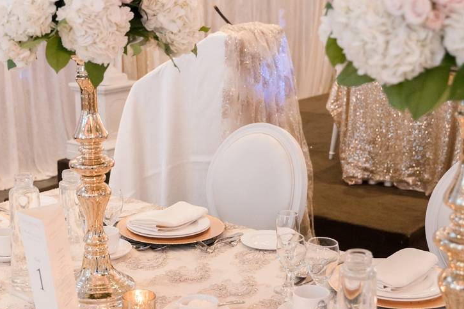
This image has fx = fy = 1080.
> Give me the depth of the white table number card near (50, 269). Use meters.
2.56 metres.
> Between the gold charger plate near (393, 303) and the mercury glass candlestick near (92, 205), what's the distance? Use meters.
0.81 metres.
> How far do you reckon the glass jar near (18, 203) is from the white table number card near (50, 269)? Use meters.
0.40 metres.
